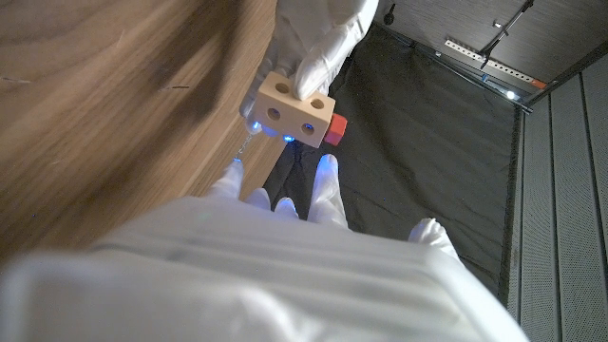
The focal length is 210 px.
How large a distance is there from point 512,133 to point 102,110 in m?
1.293

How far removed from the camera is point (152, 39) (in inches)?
6.82

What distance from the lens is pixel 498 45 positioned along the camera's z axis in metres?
1.724

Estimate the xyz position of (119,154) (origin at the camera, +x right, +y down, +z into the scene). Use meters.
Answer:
(-0.167, -0.020, 0.187)

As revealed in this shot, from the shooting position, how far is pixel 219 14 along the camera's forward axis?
0.228 meters

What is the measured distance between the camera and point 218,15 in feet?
0.738

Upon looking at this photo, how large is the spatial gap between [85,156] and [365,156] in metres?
0.704

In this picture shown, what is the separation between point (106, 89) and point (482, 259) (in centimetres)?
94.4

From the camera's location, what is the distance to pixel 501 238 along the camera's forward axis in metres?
0.728

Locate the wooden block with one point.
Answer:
(296, 112)

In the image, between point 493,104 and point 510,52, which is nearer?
point 493,104

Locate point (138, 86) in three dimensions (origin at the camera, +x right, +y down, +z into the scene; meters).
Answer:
(-0.144, -0.072, 0.179)

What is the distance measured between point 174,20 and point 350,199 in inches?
23.52

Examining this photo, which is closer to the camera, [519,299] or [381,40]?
[381,40]

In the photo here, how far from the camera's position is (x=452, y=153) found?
818 millimetres

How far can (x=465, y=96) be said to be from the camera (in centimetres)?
93.7

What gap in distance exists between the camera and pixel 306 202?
66.4 cm

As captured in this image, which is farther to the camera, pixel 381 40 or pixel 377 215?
pixel 381 40
